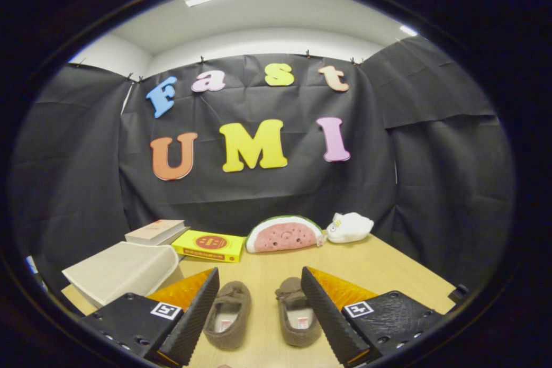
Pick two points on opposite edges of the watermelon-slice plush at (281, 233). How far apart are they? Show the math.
Actual size ≈ 28.6 cm
Opposite edges: (247, 237), (322, 229)
Size in the image = √((322 - 247)² + (237 - 229)²) = 75 px
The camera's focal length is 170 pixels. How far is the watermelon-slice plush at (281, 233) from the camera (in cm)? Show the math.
Depth = focal length · actual size / size in the image = 170 · 28.6 / 75 = 64.8 cm
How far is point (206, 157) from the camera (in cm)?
91.3
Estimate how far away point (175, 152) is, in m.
0.918
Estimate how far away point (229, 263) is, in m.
0.536
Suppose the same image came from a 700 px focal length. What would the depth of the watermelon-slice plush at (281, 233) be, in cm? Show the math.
Depth = focal length · actual size / size in the image = 700 · 28.6 / 75 = 266.9 cm
